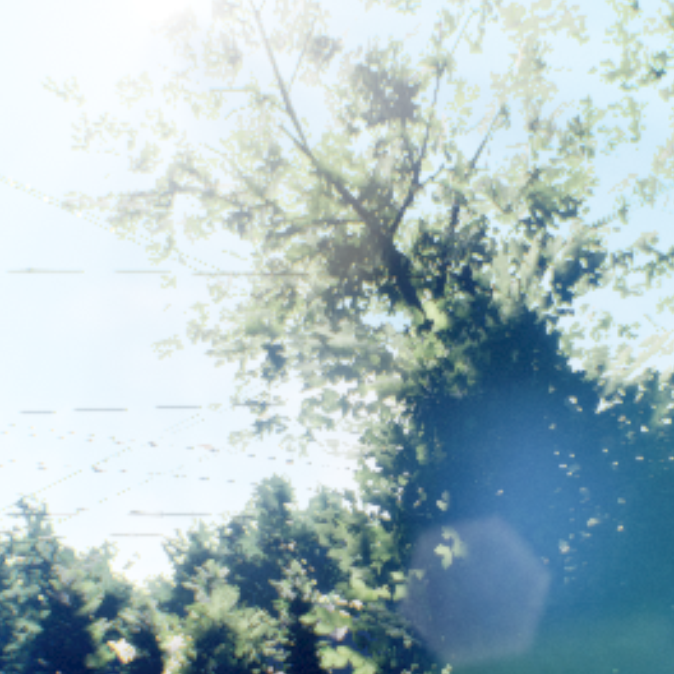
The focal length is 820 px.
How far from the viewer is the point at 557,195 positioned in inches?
757

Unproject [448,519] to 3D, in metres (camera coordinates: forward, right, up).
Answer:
(5.89, 0.84, -1.38)

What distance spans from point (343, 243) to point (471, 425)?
1658cm

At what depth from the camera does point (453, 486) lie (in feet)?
20.1

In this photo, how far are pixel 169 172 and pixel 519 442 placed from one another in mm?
22597

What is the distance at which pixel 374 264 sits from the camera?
2526 cm

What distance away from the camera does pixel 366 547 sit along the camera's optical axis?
6.37 metres

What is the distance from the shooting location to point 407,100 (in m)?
21.2

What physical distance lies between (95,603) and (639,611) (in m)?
37.4

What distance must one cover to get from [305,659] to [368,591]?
1759 inches

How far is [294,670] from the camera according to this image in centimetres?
4649

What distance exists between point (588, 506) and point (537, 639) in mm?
1305

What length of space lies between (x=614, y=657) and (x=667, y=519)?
95 cm

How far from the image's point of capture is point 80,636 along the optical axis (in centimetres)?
3662

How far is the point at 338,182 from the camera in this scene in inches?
922

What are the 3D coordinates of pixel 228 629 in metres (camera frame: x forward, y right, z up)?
(22.52, -3.04, -8.37)

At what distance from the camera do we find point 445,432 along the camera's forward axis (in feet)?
19.5

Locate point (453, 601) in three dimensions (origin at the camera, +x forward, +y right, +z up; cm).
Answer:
(583, 88, -199)
